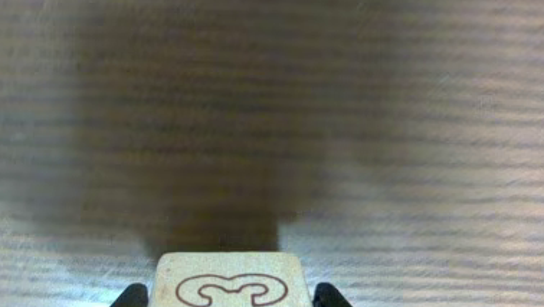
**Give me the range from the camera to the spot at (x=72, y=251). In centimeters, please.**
10.9 centimeters

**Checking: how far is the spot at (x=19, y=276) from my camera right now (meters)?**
0.108 meters

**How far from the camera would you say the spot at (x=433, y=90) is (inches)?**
4.6 inches

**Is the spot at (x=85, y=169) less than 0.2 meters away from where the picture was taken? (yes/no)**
Yes

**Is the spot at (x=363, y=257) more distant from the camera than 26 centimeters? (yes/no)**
No

